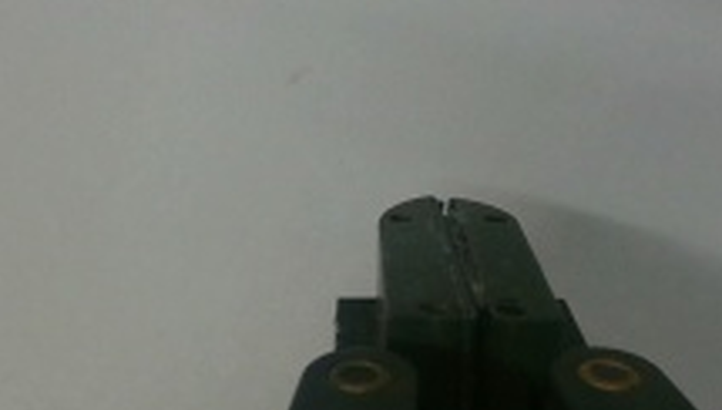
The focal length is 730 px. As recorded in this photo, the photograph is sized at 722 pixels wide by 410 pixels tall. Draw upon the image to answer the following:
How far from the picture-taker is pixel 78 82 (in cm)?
16.9

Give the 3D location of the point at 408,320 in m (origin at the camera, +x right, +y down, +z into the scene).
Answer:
(0.005, 0.012, 0.077)

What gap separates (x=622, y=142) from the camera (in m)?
0.122

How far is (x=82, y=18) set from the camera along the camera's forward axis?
0.572 ft

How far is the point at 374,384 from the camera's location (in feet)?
0.233

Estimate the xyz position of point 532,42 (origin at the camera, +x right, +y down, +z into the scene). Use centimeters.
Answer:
(3.1, -3.0, 13.2)

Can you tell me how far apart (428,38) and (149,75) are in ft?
0.208

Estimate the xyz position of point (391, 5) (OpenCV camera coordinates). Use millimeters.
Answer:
(6, -39, 145)

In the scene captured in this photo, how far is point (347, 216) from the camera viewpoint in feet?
0.445

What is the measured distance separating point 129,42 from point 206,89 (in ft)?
0.085

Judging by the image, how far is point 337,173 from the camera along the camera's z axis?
139 mm

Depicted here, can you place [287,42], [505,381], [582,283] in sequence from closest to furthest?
[505,381], [582,283], [287,42]

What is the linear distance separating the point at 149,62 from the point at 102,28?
1.8cm

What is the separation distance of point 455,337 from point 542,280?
1.3cm

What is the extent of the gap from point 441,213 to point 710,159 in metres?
0.044

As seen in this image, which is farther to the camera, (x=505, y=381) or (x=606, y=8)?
(x=606, y=8)

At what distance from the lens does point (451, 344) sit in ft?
0.253

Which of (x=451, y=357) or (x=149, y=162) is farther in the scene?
(x=149, y=162)

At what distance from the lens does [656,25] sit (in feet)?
0.410

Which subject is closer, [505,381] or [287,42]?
[505,381]

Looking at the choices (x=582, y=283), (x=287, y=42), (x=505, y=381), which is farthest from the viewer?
(x=287, y=42)

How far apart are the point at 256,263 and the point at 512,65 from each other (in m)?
0.060

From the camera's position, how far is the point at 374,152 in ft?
0.451
